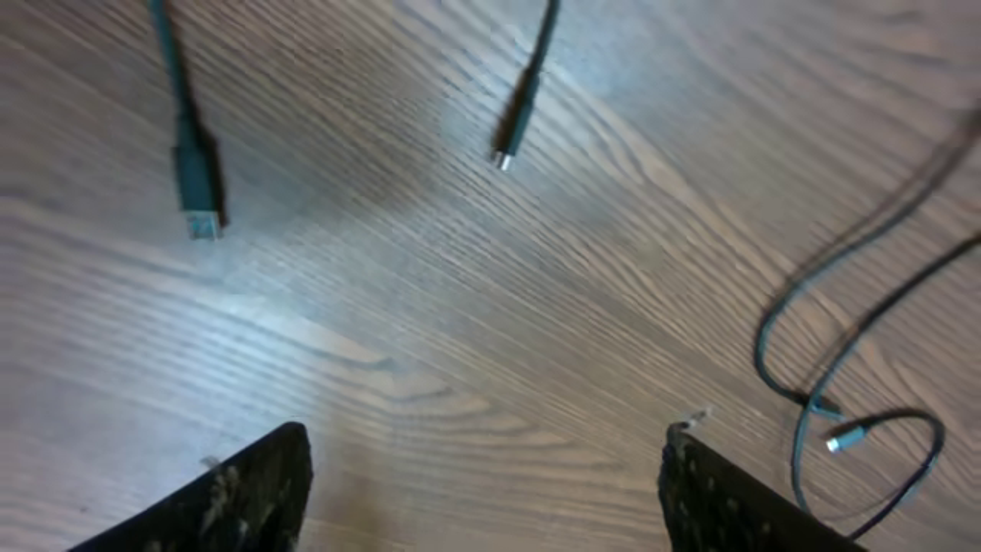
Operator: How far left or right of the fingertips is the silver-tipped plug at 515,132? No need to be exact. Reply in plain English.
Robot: Roughly 1 centimetre to the right.
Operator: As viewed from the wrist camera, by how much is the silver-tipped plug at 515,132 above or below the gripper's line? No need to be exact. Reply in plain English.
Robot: 3 centimetres up in the tool frame.
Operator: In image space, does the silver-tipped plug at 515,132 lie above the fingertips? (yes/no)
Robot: Yes.
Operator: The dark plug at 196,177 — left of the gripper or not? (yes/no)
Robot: yes
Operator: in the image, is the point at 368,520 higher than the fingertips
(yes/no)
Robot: No.
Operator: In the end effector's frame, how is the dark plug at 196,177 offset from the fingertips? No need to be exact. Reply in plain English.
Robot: Move 12 centimetres left, 2 centimetres up and 12 centimetres forward.
